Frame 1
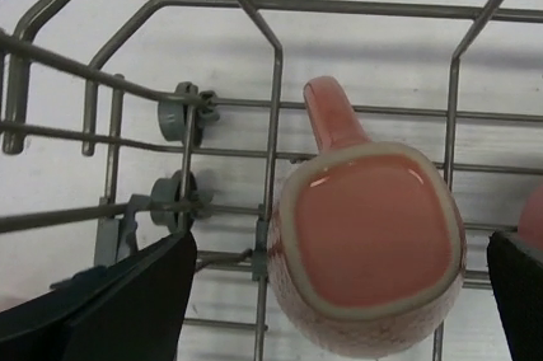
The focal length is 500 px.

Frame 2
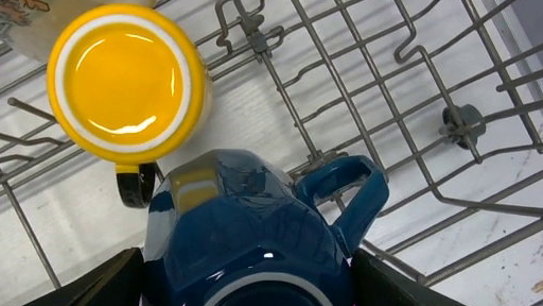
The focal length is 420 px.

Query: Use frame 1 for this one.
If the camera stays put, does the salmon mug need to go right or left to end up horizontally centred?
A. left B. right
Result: A. left
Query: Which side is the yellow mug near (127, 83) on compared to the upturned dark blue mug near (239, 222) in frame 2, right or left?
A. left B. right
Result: A. left
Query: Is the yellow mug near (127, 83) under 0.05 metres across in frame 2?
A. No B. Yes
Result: A. No
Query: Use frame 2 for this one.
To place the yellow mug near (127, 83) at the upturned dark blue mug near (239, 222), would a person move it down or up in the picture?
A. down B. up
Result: A. down
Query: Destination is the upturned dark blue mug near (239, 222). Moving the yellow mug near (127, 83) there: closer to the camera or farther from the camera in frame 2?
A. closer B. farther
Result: A. closer
